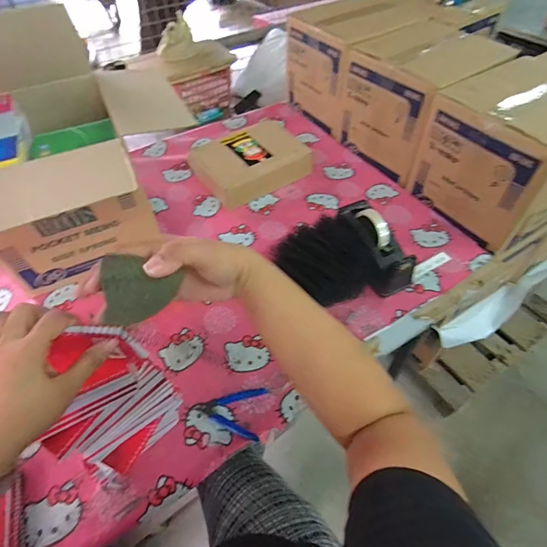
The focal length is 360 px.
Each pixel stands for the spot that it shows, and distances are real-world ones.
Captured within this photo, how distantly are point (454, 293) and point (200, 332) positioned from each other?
51.8 cm

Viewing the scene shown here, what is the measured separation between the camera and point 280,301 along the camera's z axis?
372 millimetres

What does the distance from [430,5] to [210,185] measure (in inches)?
32.42

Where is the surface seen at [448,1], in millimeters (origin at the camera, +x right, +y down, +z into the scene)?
(500, -777, 1018)

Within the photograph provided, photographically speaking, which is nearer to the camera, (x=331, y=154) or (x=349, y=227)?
(x=349, y=227)

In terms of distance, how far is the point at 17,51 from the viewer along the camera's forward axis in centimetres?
66.7

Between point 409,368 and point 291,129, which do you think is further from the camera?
point 409,368

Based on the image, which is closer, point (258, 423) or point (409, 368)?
point (258, 423)

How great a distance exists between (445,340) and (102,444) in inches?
37.28

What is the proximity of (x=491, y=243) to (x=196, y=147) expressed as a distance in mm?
782

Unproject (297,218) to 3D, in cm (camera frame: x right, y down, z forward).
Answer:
(6.0, -13.8, 89.0)

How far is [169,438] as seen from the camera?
58.0cm

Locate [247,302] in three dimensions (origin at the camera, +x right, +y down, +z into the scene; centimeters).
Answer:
(-2.7, 3.1, 37.2)

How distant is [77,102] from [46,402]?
29.30 inches

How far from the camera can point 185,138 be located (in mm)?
1112

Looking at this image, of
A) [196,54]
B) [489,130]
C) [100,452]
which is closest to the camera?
[100,452]

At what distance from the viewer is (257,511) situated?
54.1cm

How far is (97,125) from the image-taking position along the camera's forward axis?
0.628m

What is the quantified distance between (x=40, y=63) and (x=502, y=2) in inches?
48.22

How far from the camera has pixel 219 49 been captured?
164.2 cm

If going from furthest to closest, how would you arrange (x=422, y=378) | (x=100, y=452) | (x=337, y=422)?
(x=422, y=378), (x=100, y=452), (x=337, y=422)

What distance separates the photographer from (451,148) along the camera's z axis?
763 millimetres

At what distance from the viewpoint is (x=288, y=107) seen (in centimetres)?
120.0
